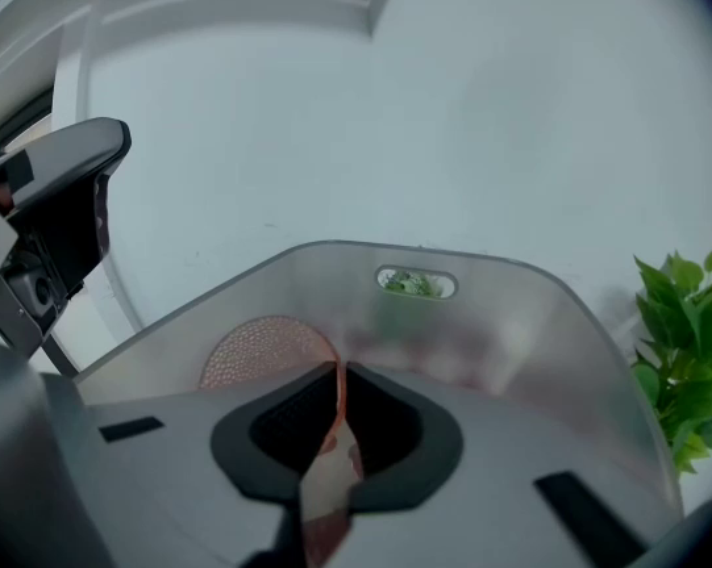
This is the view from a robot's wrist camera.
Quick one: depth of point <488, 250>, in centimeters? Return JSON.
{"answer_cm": 36.1}
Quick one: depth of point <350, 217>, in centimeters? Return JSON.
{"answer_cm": 63.1}
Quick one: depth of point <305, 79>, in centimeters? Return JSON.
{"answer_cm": 39.6}
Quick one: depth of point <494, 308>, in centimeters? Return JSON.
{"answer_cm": 18.1}
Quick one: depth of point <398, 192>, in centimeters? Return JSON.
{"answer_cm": 54.9}
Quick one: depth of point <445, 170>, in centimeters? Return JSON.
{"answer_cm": 39.8}
